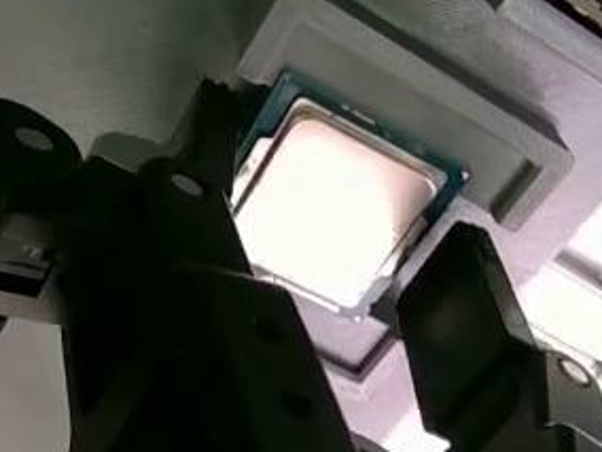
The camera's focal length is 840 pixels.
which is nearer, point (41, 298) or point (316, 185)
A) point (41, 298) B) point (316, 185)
A)
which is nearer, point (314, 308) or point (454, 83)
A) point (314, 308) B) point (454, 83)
B)
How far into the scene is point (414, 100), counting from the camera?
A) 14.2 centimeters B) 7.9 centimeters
A)
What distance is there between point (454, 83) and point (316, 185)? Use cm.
2.8 centimeters.
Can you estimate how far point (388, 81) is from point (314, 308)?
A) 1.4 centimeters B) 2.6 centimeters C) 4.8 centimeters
C)
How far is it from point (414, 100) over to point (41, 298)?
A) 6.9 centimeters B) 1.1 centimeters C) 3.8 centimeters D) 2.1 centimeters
A)
